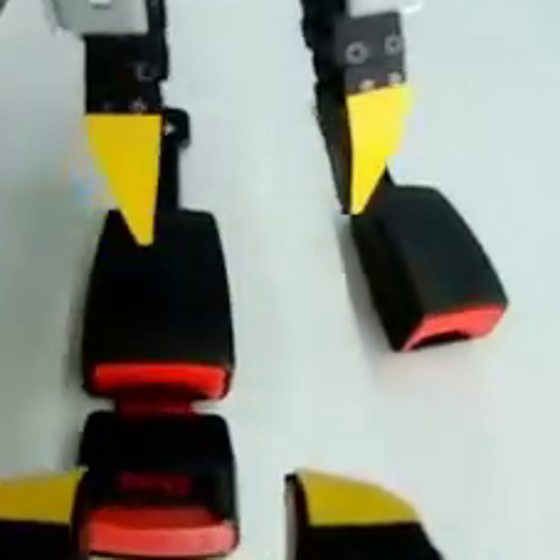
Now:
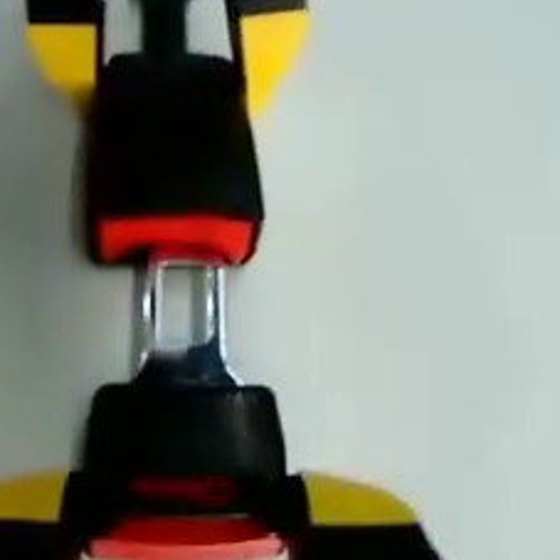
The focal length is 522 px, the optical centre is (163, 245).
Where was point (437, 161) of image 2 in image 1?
[559, 261]
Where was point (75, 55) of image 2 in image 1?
moved
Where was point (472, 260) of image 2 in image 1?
out of view
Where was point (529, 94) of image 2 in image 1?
out of view
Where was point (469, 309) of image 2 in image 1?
out of view
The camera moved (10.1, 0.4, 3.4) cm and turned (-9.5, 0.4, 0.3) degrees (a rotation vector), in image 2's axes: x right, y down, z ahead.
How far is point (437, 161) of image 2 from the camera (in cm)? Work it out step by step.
In image 1: (559, 261)
Lens distortion: too large to triangulate
Estimated depth ≈ 18.8 cm
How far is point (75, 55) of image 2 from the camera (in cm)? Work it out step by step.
In image 1: it moved, so can't triangulate
Estimated depth ≈ 14.7 cm
